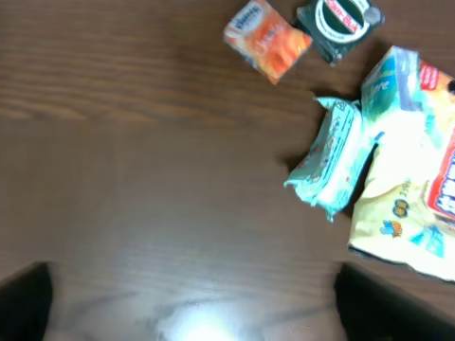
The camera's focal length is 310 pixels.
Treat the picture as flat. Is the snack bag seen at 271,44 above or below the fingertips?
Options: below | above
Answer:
above
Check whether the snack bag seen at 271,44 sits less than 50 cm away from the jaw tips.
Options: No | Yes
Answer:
Yes
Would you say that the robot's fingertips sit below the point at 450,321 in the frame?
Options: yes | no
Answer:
no
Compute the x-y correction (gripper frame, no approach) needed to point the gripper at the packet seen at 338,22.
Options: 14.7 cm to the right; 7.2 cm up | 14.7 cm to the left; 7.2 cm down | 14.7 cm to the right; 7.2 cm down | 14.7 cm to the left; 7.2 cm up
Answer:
14.7 cm to the right; 7.2 cm up
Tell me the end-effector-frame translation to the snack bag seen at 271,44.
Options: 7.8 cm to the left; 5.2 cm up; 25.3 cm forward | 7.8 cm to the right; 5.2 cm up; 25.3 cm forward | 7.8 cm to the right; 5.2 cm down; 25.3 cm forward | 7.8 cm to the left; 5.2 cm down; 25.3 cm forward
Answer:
7.8 cm to the right; 5.2 cm up; 25.3 cm forward
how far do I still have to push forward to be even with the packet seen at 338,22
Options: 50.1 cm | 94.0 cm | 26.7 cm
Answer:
26.7 cm
